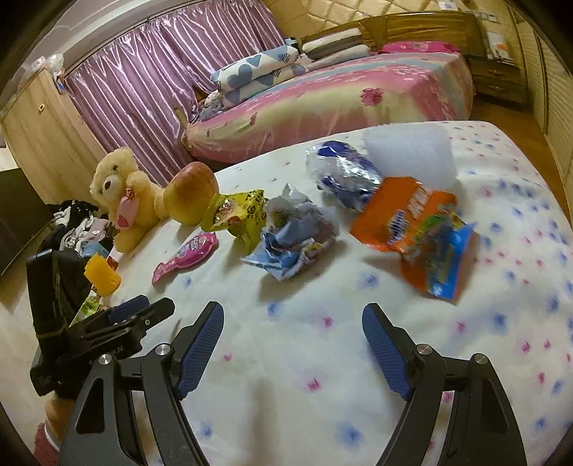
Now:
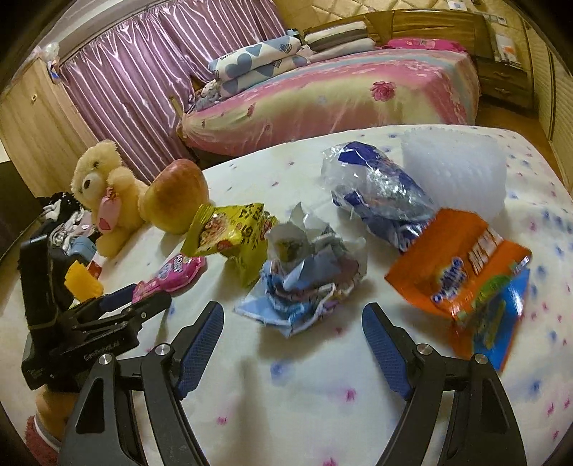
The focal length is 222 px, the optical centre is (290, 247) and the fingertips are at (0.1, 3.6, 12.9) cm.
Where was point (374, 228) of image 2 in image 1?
[344, 201]
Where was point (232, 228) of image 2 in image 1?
[239, 208]
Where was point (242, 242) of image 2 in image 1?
[248, 217]
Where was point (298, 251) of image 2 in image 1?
[287, 217]
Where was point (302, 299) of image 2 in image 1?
[289, 249]
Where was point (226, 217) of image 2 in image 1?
[235, 201]
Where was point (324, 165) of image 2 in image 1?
[308, 160]
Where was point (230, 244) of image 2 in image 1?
[239, 219]
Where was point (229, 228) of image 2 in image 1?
[237, 208]
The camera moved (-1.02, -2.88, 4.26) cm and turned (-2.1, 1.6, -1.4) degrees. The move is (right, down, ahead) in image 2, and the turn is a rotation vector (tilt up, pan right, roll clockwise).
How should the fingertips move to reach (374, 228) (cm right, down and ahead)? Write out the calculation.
Same point in image 1: (344, 201)
Lens distortion: small
Corrected for the turn = (344, 201) rotated by (2.1, -1.6, 1.4) degrees = (339, 194)
Disparity in x = 339 - 374 = -35 px
Pixels from centre = 339 - 290 = 49 px
Depth = (focal length * move right - pixels from centre * move ahead) / disparity = (222 * (-1.02) - 49 * 4.26) / (-35) = (-226.44 - 208.74) / (-35) = -435.18 / (-35) = 12.4 cm
Right of the camera ≈ 4.9 cm
Down from the camera ≈ -1.1 cm
Offset = (right, down, depth) - fingertips = (4.9, -1.1, 12.4) - (0.1, 3.6, 12.9) = (4.8, -4.7, -0.5) cm
If I closed now, would that point be between the fingertips? no
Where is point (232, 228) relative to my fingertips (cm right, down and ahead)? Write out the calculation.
Same point in image 1: (239, 208)
Lens distortion: small
Corrected for the turn = (239, 208) rotated by (2.1, -1.6, 1.4) degrees = (233, 198)
Disparity in y = 198 - 228 = -30 px
Pixels from centre = 198 - 247 = -49 px
Depth = (focal length * move down - pixels from centre * move ahead) / disparity = (222 * (-2.88) - (-49) * 4.26) / (-30) = (-639.36 - (-208.74)) / (-30) = -430.62 / (-30) = 14.4 cm
Right of the camera ≈ -3.9 cm
Down from the camera ≈ -1.2 cm
Offset = (right, down, depth) - fingertips = (-3.9, -1.2, 14.4) - (0.1, 3.6, 12.9) = (-4.0, -4.8, 1.5) cm
If I closed now, would that point be between the fingertips? no
